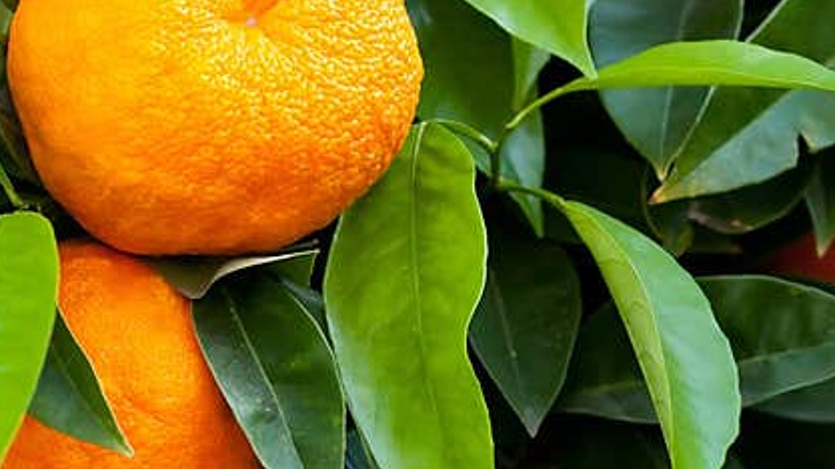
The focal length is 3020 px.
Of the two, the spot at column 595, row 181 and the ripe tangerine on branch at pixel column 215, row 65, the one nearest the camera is the ripe tangerine on branch at pixel column 215, row 65.
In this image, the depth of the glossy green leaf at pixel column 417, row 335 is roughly 544 mm.
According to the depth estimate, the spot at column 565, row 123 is 645 mm from the camera.
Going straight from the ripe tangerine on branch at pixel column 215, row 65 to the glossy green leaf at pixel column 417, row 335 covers 66 mm.
